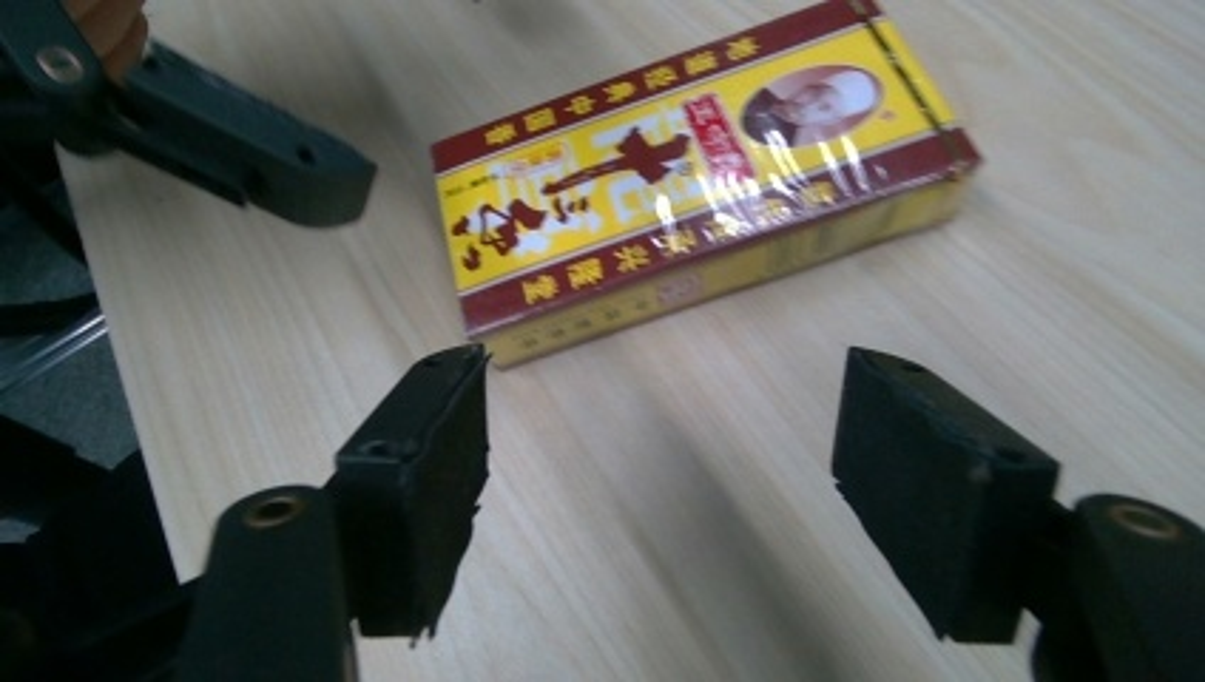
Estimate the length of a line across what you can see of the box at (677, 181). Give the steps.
Physical size ≈ 11.9 cm
Edges: (453, 258), (940, 92)
Size in pixels = sqrt((940 - 453)^2 + (258 - 92)^2) = 515 px
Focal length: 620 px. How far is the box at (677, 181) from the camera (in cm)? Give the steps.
Distance from the camera = focal length * physical size / size in pixels = 620 * 11.9 / 515 = 14.3 cm
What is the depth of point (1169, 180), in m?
0.146
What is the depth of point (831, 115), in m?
0.143
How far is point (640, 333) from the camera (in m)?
0.160
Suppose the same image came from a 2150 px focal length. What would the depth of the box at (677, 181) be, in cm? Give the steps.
Distance from the camera = focal length * physical size / size in pixels = 2150 * 11.9 / 515 = 49.7 cm
